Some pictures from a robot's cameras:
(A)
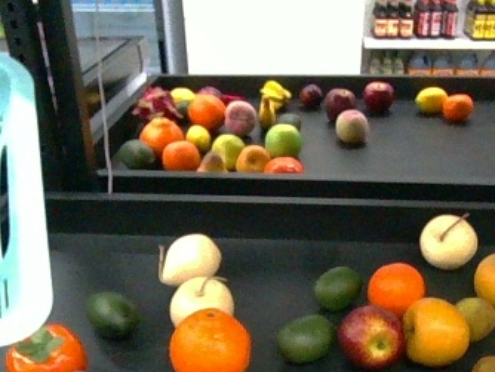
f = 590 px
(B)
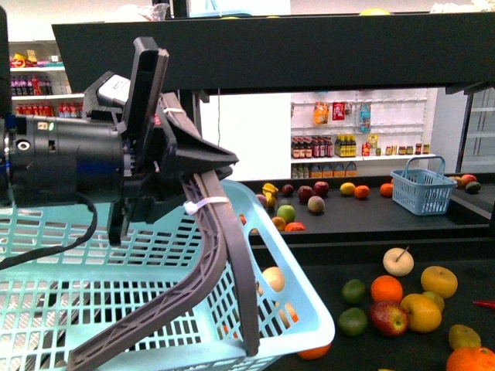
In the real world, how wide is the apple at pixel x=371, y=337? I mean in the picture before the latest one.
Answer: 8.2 cm
